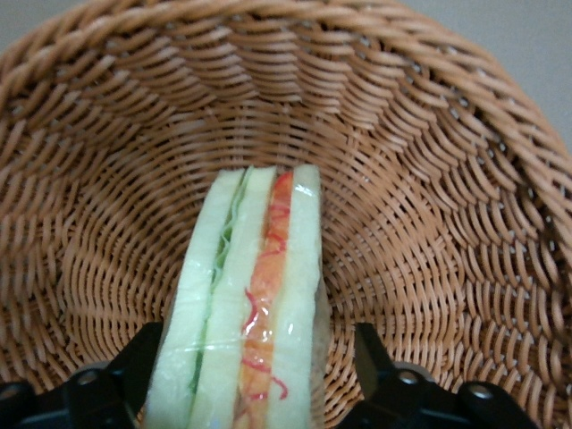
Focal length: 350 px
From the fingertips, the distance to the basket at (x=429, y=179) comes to 105 mm.
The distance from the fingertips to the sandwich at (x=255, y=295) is 55 mm.
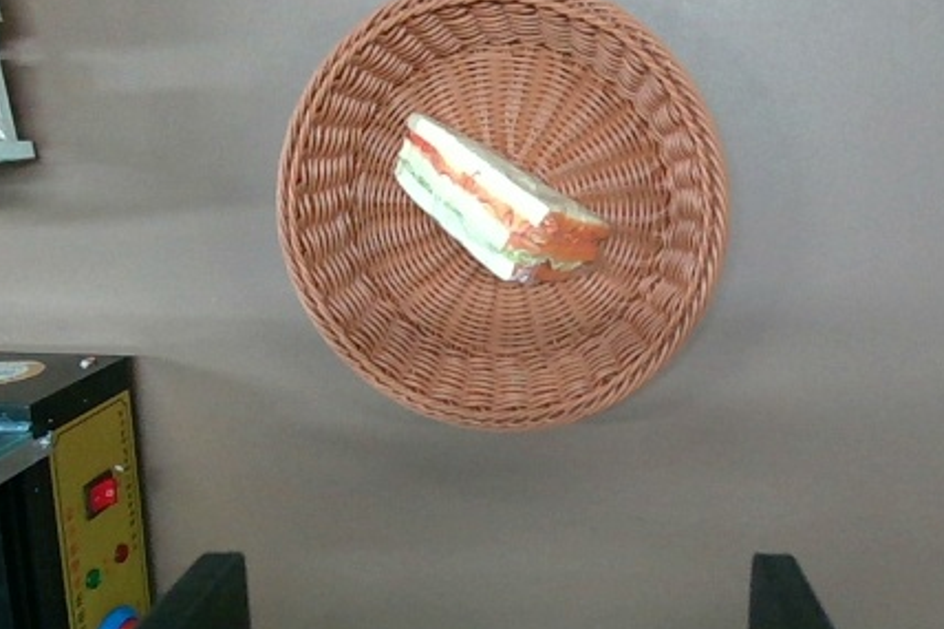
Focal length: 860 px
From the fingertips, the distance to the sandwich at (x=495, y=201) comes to 352 mm.
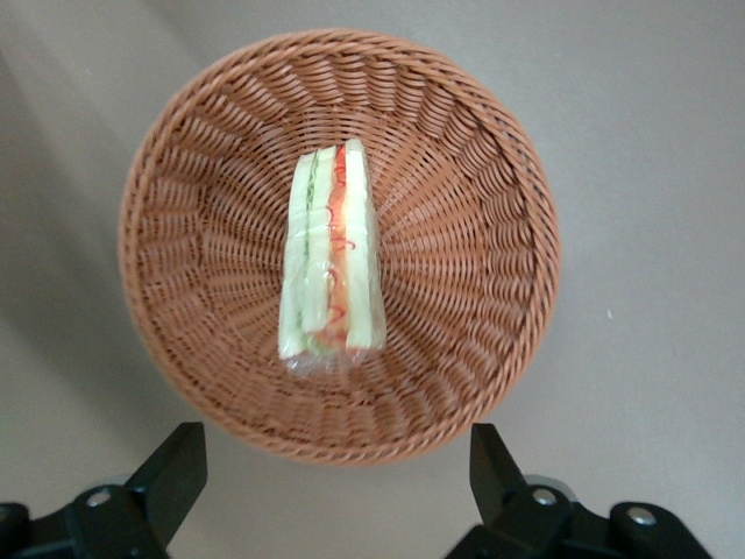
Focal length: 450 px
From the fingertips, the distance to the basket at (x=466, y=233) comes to 203 mm.
